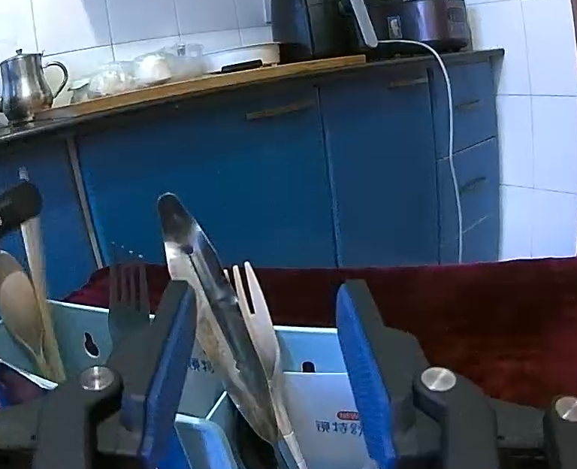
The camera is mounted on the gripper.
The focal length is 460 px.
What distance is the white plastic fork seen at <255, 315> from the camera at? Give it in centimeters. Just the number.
19.1
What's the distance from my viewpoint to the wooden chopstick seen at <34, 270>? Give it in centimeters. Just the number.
22.7
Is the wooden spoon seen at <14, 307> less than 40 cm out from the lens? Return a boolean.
True
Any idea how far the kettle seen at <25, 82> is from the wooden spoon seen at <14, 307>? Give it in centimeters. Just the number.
84.2
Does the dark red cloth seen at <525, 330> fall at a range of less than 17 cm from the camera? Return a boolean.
False
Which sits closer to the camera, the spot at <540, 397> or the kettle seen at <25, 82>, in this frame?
spot at <540, 397>
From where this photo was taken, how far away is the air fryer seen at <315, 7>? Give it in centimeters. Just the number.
103.5
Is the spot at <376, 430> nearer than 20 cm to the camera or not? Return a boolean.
True
